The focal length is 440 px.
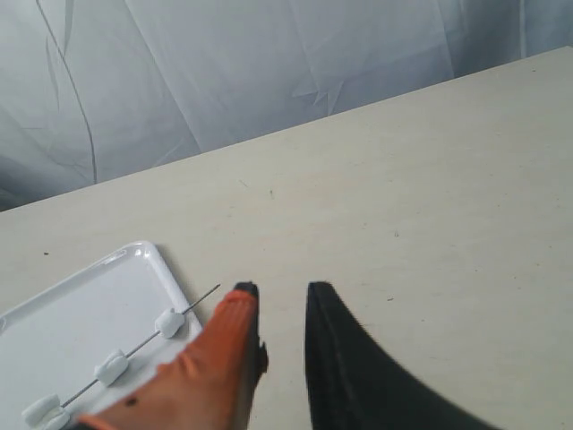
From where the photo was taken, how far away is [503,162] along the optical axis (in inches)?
17.54

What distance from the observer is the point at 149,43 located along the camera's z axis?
72.5 cm

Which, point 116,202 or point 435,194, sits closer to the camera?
point 435,194

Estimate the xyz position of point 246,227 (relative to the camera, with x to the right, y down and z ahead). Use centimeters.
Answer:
(-4.3, 3.5, 49.3)

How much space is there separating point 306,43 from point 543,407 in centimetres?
60.6

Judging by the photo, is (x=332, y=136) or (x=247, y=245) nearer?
(x=247, y=245)

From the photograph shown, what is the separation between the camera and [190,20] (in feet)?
2.313

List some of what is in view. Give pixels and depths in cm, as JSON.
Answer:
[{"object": "tray", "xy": [154, 260], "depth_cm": 47.8}, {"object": "skewer", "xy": [201, 296], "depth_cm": 41.9}]

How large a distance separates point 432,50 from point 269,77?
10.62 inches

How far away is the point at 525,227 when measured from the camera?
364 millimetres

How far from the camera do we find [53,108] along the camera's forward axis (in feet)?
2.602

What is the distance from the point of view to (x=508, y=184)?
0.416 metres

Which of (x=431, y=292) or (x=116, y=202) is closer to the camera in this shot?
(x=431, y=292)

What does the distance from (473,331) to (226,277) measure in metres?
0.226

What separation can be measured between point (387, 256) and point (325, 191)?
0.451 ft

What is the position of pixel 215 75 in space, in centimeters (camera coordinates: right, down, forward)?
(-11.9, -20.4, 75.1)

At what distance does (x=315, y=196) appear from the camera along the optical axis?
0.500 metres

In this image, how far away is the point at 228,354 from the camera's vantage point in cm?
8.0
